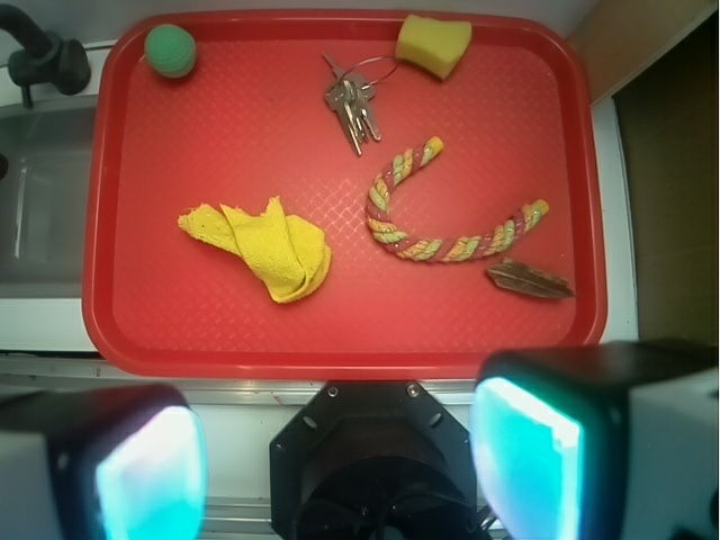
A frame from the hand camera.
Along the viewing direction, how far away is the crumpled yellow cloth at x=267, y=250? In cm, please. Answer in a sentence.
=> Measured from the camera, the crumpled yellow cloth at x=267, y=250 is 25.0 centimeters away.
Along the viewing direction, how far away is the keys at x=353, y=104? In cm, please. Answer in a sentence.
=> Measured from the camera, the keys at x=353, y=104 is 30.4 centimeters away.
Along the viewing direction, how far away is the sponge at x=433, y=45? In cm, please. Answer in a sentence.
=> Measured from the camera, the sponge at x=433, y=45 is 28.7 centimeters away.
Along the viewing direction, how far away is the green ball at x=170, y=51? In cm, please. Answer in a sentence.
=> Measured from the camera, the green ball at x=170, y=51 is 28.7 centimeters away.
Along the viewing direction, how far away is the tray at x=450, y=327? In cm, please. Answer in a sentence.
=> Measured from the camera, the tray at x=450, y=327 is 29.4 centimeters away.
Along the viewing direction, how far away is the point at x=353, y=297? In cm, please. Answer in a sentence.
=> Measured from the camera, the point at x=353, y=297 is 29.5 centimeters away.
